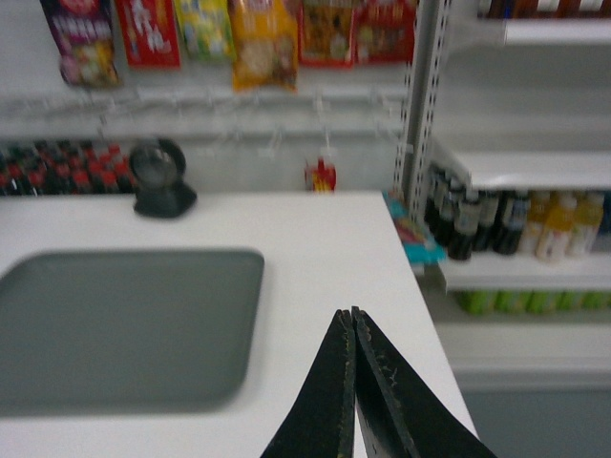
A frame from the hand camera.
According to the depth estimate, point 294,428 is 6.3 cm from the camera.
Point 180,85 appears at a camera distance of 103.5 cm.
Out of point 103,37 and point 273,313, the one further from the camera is point 103,37.
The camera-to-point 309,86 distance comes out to 104.6 cm.
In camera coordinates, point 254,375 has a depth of 38.7 cm.
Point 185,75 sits 102.2 cm from the camera.
